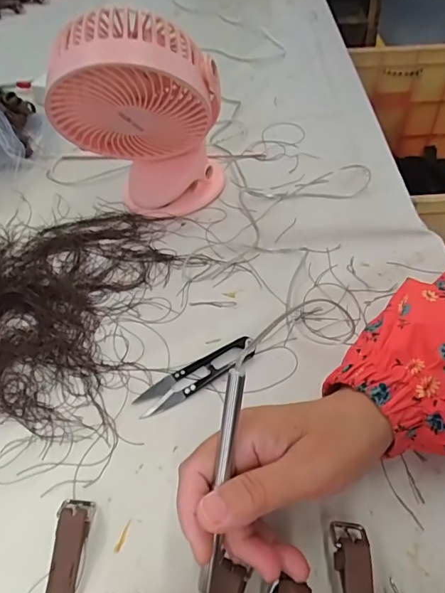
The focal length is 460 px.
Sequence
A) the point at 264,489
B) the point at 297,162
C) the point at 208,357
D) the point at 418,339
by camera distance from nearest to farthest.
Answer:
the point at 264,489
the point at 418,339
the point at 208,357
the point at 297,162

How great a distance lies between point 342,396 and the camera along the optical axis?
27.7 centimetres

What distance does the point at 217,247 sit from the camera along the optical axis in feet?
1.438

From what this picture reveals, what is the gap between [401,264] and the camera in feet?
1.390

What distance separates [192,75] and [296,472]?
295 millimetres

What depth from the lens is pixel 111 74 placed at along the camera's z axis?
0.340 meters

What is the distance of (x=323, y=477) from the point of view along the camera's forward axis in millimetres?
228

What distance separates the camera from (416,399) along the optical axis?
26.8 cm

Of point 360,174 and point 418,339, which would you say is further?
point 360,174

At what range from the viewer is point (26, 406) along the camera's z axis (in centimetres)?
34.0

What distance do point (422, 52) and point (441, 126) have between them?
348 mm

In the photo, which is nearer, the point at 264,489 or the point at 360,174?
the point at 264,489

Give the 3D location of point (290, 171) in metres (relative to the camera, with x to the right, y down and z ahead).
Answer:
(0.076, -0.140, 0.517)

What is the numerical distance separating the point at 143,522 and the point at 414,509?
17.3 cm

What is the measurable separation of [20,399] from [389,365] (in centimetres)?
26.8

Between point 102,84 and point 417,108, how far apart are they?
1.459 metres

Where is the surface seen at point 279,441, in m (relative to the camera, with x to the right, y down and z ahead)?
(0.030, 0.077, 0.239)

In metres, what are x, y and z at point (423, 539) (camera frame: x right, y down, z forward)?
(0.123, 0.149, 0.274)

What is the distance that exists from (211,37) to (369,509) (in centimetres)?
75.2

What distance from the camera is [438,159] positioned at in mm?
1690

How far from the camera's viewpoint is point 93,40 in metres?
0.334

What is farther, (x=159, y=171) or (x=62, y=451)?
(x=159, y=171)

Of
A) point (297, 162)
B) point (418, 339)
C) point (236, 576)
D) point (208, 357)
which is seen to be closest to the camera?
point (236, 576)
